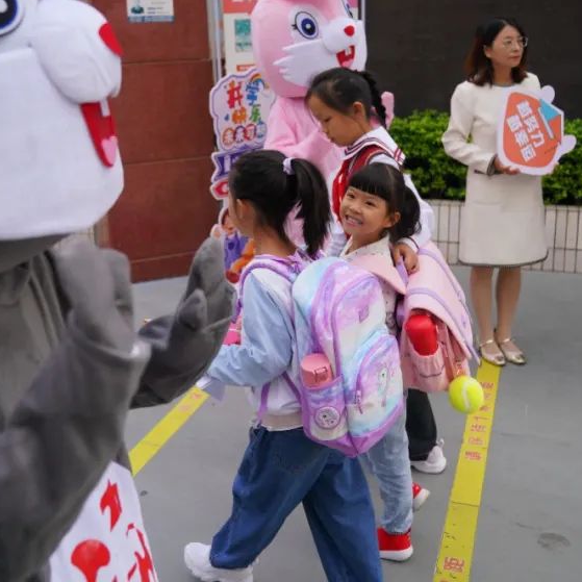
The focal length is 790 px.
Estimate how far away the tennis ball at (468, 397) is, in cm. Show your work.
Edges: (466, 375), (466, 414)
True size ≈ 11.4 cm
Size in the image = 414 − 375 = 39 px
Depth = focal length × true size / size in the image = 790 × 11.4 / 39 = 230.9 cm
